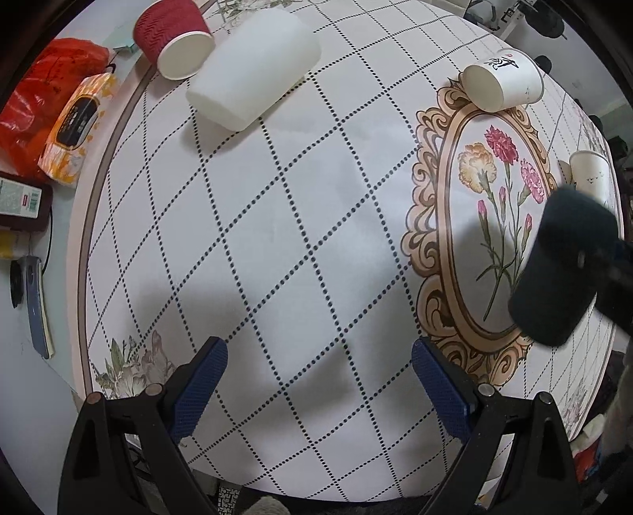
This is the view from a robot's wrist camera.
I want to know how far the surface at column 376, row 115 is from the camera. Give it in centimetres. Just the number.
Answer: 17.1
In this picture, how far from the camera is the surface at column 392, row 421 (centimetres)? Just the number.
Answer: 17.2
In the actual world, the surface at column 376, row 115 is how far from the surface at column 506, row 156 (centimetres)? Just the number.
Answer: 14.4
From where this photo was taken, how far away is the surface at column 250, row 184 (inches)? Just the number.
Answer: 6.7
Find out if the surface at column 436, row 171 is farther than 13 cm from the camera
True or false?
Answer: true
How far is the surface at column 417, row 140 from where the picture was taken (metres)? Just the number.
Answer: 0.171
